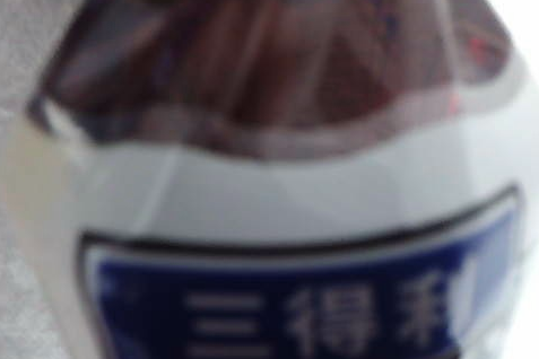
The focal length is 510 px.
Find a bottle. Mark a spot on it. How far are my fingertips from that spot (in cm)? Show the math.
Where the fingertips would meet: at (309, 358), depth ≈ 12.3 cm
Bottle: at (279, 176), depth ≈ 20.6 cm
Forward = object depth - fingertip depth = 20.6 - 12.3 = 8.3 cm
Right of the fingertips ≈ -1.1 cm
Down from the fingertips ≈ -5.4 cm
Total distance = √(forward² + right² + down²) = √(8.3² + (-1.1)² + (-5.4)²) = 10.0 cm
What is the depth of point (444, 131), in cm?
21.5
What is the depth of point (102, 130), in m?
0.206
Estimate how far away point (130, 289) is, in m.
0.215
